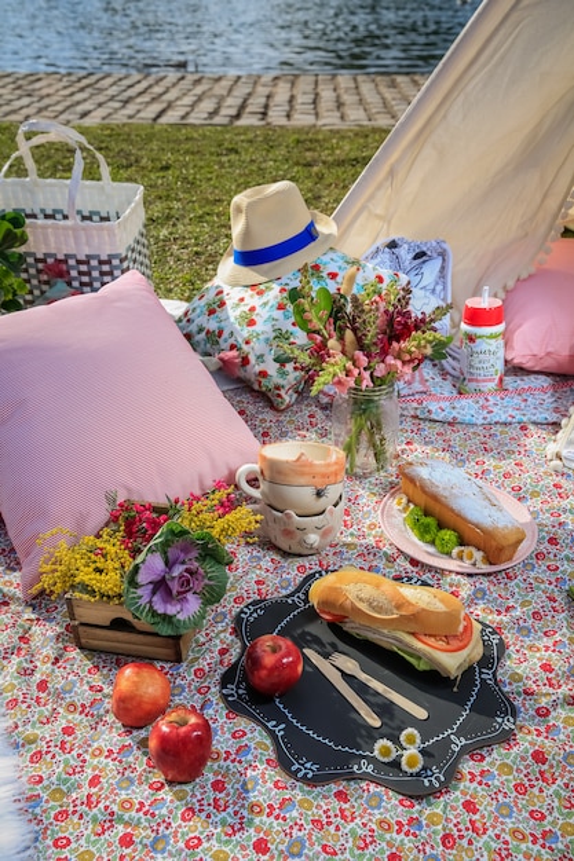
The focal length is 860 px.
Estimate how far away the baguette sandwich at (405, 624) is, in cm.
169.5
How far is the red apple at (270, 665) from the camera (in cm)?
162.0
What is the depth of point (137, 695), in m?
1.608
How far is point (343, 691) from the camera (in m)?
1.658
